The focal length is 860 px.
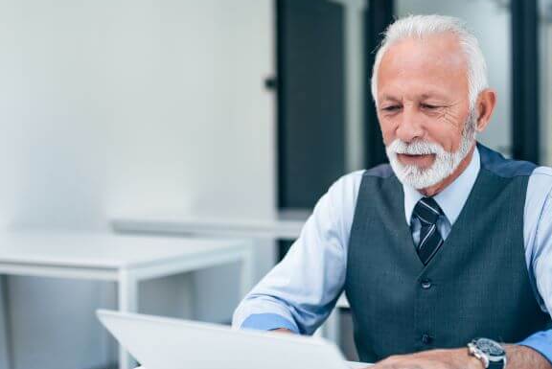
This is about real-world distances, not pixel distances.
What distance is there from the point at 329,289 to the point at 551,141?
3373 mm

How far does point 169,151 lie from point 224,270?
890mm

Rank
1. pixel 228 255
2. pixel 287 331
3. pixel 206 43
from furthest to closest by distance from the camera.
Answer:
pixel 206 43 → pixel 228 255 → pixel 287 331

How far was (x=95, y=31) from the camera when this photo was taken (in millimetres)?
4236

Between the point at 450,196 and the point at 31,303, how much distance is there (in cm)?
269

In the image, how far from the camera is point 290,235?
12.5 ft

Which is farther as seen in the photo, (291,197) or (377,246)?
(291,197)

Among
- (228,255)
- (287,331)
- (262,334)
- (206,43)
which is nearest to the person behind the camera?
(262,334)

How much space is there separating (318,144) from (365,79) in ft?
1.71

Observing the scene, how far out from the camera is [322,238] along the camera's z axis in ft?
5.58

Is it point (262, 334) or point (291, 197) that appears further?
point (291, 197)

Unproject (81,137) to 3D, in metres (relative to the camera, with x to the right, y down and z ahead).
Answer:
(-0.92, -0.22, 4.17)

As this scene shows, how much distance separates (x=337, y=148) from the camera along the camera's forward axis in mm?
5419

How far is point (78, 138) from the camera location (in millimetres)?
4142

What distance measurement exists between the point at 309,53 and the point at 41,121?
6.93ft

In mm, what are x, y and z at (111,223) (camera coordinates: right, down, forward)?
(-810, 193, 4357)

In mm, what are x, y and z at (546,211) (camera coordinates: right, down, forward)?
(485, 48, 1518)

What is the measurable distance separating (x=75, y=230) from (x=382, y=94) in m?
2.81

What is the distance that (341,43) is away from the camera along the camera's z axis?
5379 millimetres

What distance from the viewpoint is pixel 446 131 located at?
5.20ft

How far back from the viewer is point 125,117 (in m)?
4.46

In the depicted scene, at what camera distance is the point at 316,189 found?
5515 millimetres
